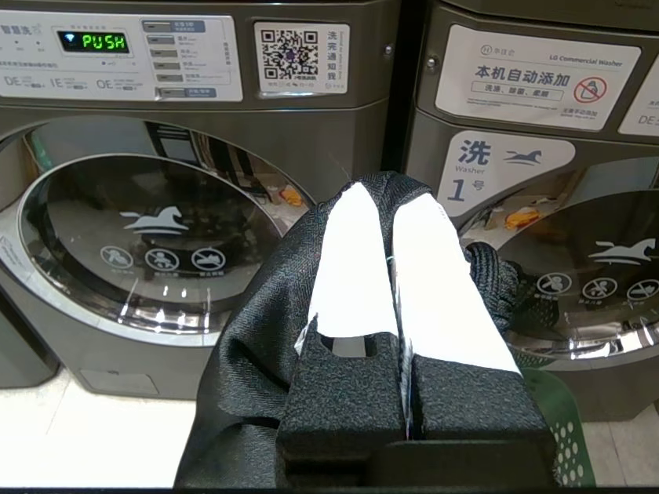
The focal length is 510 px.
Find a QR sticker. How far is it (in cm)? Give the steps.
Position in the image: (302, 49)
Endpoints: (258, 58), (347, 58)
Size in the image = 347 - 258 = 89 px
True size ≈ 9.7 cm
Distance from the camera = focal length × true size / size in the image = 510 × 9.7 / 89 = 55.6 cm
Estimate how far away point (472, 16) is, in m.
0.508
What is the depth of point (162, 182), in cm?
71.3
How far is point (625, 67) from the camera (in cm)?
52.2
